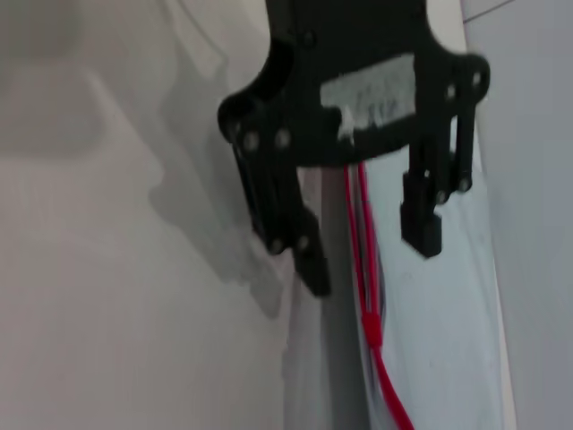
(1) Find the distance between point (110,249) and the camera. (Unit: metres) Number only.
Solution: 0.162
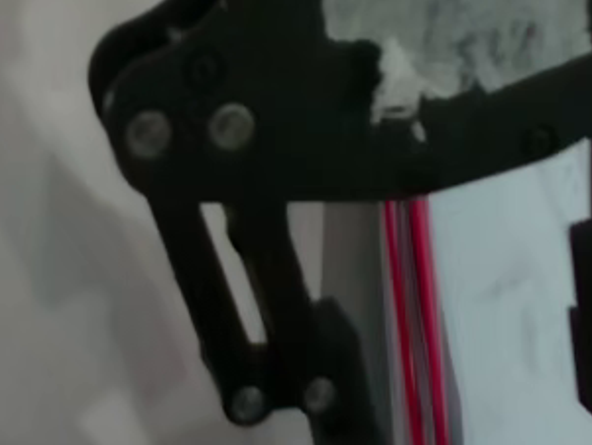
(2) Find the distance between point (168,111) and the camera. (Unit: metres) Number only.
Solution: 0.131
